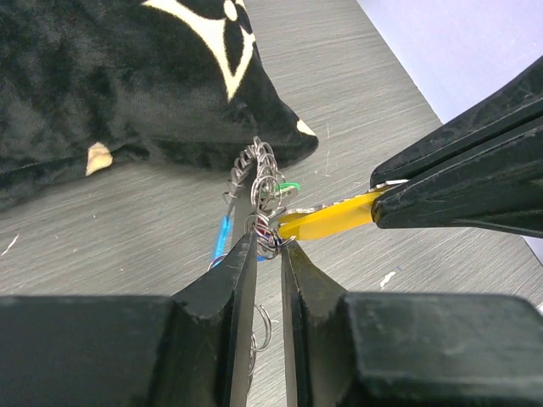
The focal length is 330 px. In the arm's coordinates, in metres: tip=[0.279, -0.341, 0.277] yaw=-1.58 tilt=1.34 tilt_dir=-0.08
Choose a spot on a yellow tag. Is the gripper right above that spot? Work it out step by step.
Yellow tag: at (349, 214)
Going straight down, the gripper lands at: (266, 242)
Gap right in the picture ~ 0.011 m
Gap up in the picture ~ -0.008 m, after correcting for the viewing angle (in raw pixels, the point is above the landing spot)
Picture right, in the arm's axes = (cos(yaw), sin(yaw)) = (cos(-1.58), sin(-1.58)) = (-0.009, -1.000)
Picture up, in the arm's axes = (-sin(yaw), cos(yaw)) = (1.000, -0.009)
Move = gap right * picture right + gap up * picture up = 0.011 * (-0.009, -1.000) + (-0.008) * (1.000, -0.009) = (-0.008, -0.011) m
Target = tip + move = (0.279, -0.341) + (-0.008, -0.011) = (0.271, -0.352) m
Length of the move = sqrt((-0.008)**2 + (-0.011)**2) = 0.014 m
Lined up (within 0.02 m)? 0.014 < 0.02, so yes
